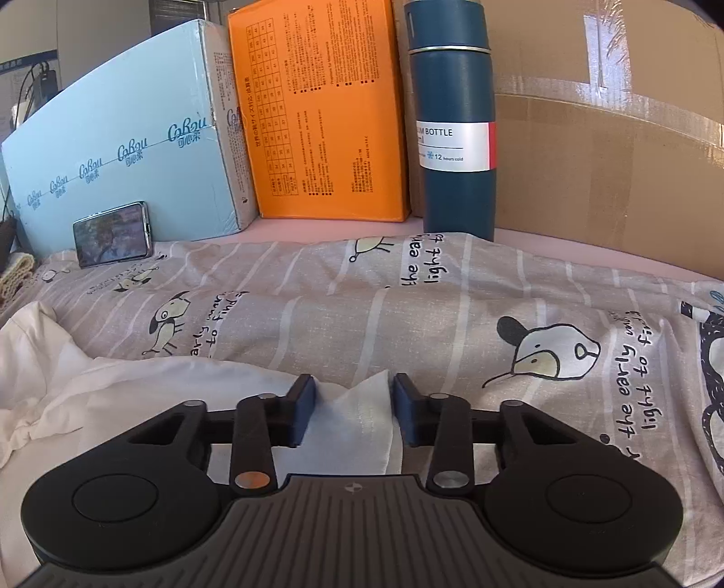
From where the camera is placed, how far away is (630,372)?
0.435ft

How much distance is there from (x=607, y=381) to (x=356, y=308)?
14.3 cm

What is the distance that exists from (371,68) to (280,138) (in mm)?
137

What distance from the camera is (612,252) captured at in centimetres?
26.5

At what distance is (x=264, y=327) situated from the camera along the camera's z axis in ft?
0.618

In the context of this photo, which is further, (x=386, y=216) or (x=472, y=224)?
(x=386, y=216)

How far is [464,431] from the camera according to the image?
0.075 m

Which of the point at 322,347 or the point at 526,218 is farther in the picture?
the point at 526,218

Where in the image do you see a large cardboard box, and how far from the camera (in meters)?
(611, 136), 0.211 meters

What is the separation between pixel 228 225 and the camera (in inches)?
15.31

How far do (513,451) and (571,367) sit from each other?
0.103 meters

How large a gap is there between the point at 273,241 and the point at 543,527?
0.327 metres

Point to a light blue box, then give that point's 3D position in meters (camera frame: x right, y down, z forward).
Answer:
(127, 149), at (-0.281, -0.191, 0.328)

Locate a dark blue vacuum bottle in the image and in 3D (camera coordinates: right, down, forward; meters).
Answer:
(457, 122), at (0.079, -0.131, 0.215)

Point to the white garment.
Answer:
[362,403]

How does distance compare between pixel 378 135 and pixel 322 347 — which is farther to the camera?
pixel 378 135

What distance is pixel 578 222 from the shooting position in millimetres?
277

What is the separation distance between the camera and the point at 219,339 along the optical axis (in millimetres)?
193

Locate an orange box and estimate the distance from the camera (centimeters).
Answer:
(326, 113), 32.0 centimeters

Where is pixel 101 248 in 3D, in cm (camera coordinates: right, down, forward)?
(-35.5, -7.6, 38.3)

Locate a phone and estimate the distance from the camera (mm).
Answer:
(113, 233), 375 mm

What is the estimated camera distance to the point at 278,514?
4.5 centimetres

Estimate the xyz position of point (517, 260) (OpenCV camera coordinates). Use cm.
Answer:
(13.2, -3.2, 24.1)
